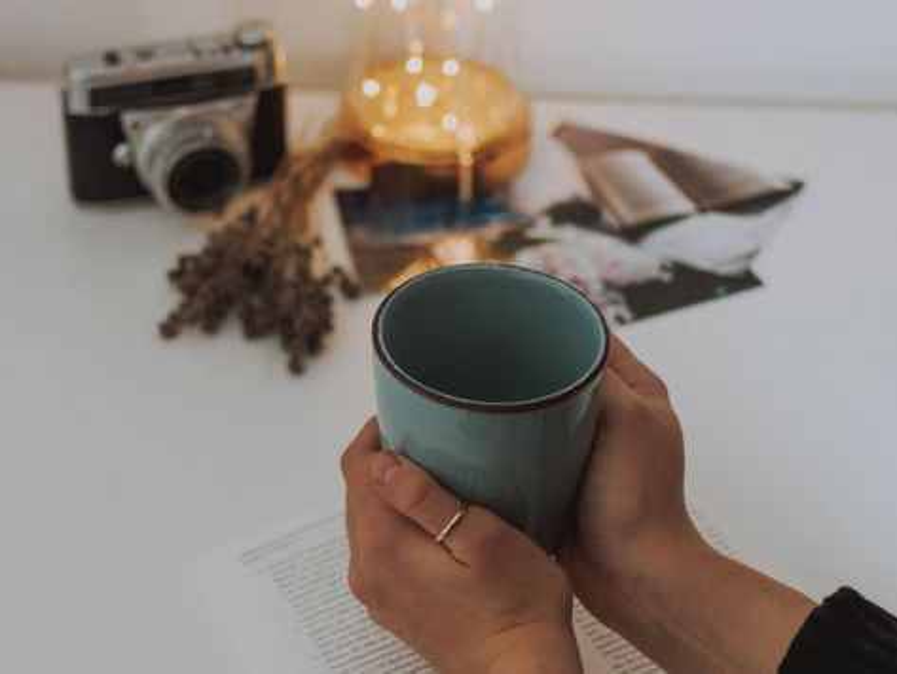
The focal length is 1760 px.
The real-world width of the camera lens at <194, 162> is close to 58mm.
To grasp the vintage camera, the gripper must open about 118mm.
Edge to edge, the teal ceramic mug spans 97mm.
